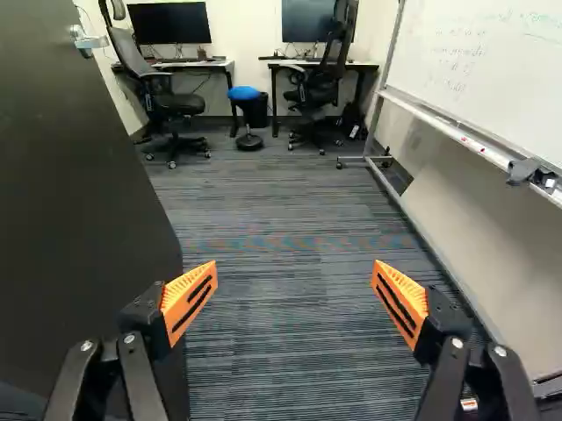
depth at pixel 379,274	16.9 cm.
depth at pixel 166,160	213.3 cm.
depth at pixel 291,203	163.5 cm.
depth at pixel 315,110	221.5 cm.
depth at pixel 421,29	115.9 cm.
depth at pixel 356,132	253.8 cm.
